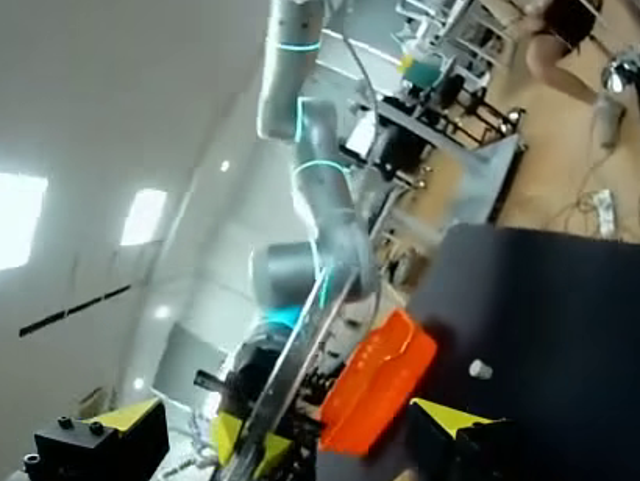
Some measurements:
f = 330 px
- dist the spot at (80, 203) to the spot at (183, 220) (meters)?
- About 1.967 m.
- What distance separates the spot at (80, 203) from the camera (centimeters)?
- Estimated at 196.1 cm.
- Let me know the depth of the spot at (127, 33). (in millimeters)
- Approximately 1578 mm.
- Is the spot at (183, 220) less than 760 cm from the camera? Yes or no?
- Yes
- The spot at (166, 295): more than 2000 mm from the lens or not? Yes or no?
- Yes
